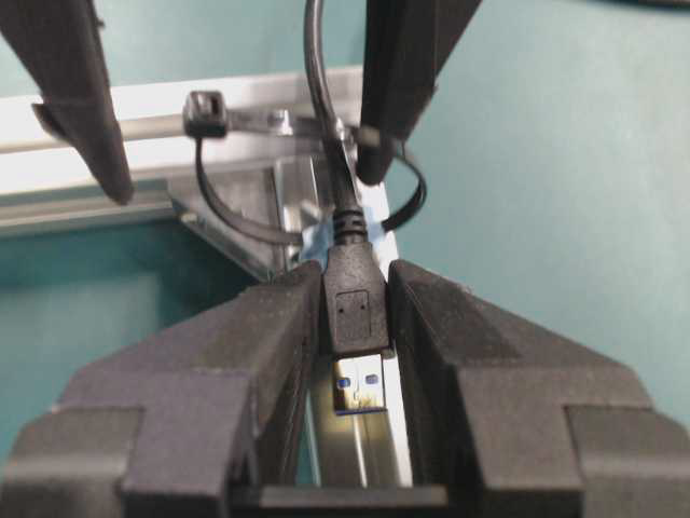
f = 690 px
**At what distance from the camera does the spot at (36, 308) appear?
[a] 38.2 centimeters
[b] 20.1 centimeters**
b

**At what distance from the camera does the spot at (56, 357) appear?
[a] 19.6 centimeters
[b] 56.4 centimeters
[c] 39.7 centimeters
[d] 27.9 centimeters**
a

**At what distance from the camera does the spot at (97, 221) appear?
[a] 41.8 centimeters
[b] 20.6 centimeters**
b

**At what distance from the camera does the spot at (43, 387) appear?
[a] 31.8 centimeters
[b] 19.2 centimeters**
b

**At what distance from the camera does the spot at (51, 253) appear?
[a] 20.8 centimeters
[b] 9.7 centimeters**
a

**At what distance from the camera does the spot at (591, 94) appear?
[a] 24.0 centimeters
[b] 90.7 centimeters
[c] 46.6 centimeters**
a

